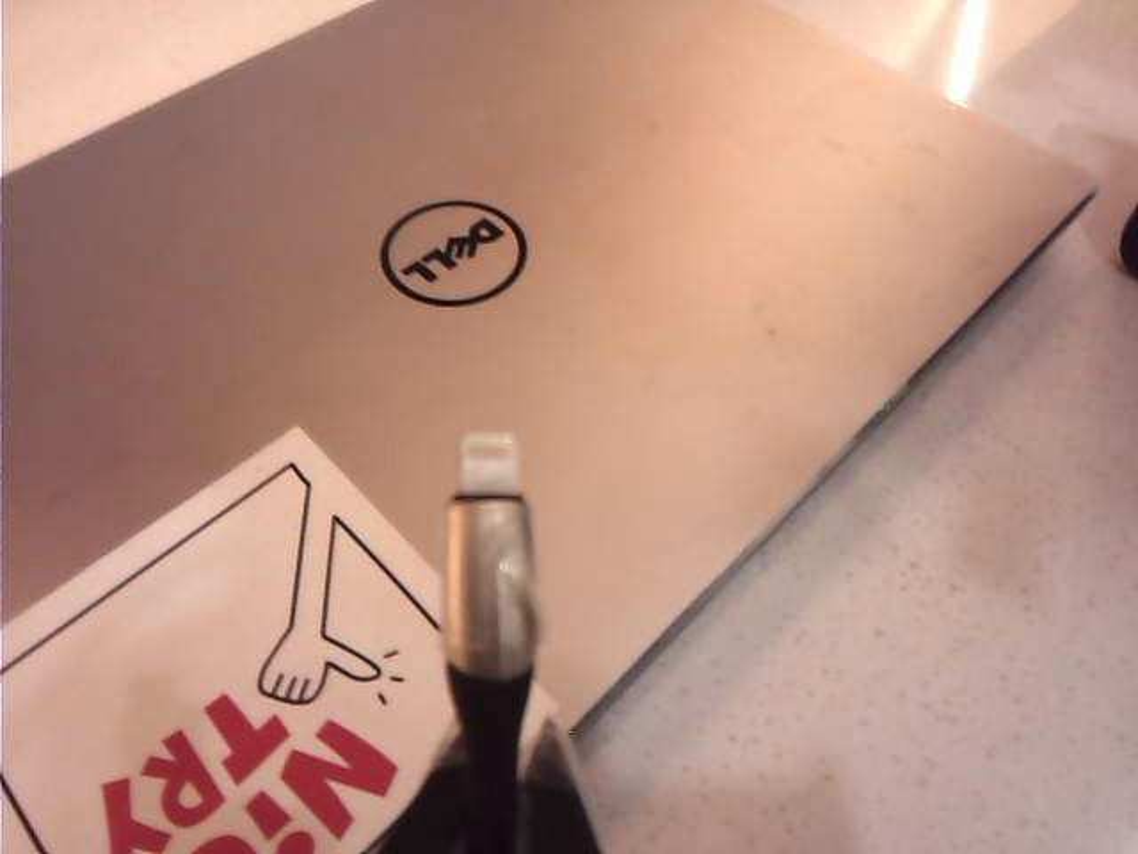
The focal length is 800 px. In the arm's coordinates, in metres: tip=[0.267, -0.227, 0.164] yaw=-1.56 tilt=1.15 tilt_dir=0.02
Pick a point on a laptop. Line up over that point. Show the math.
Laptop: pixel (658, 239)
Going straight down, the gripper lands at: (537, 851)
Offset right in the image ≈ 0.027 m
Offset up in the image ≈ 0.154 m
Image right, in the arm's axes = (cos(yaw), sin(yaw)) = (cos(-1.56), sin(-1.56)) = (0.011, -1.000)
Image up, in the arm's axes = (-sin(yaw), cos(yaw)) = (1.000, 0.011)
Move = offset right × image right + offset up × image up = 0.027 × (0.011, -1.000) + 0.154 × (1.000, 0.011) = (0.154, -0.025) m
Goal = tip + move = (0.267, -0.227) + (0.154, -0.025) = (0.421, -0.252) m
Length of the move = √(0.154² + (-0.025)²) = 0.156 m
Lined up to begin with (within 0.02 m)? 0.156 ≥ 0.02, so no
